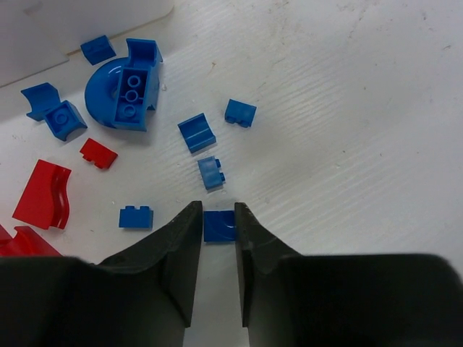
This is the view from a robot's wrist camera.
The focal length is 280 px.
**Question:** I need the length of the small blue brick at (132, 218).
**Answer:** about 0.7 inches

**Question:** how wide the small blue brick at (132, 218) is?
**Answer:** about 0.4 inches

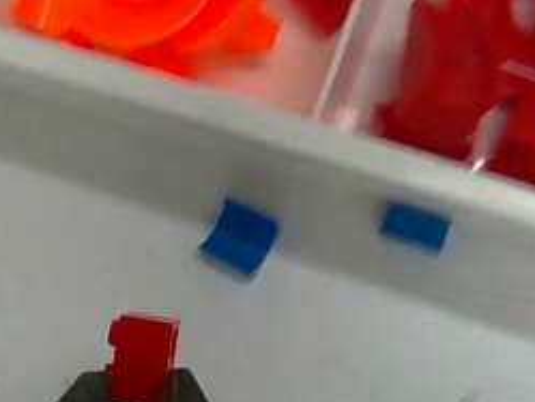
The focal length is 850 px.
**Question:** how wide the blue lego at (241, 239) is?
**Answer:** about 0.6 inches

